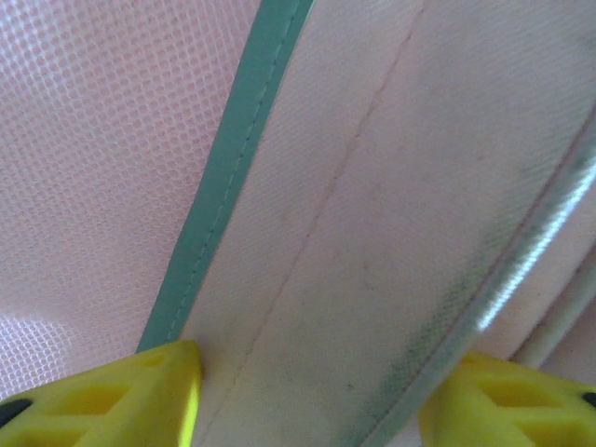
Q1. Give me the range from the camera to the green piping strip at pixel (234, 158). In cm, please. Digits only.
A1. 8.3

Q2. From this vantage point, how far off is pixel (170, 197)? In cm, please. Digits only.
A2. 9.4

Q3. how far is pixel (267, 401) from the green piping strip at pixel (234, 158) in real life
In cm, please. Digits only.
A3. 5.8

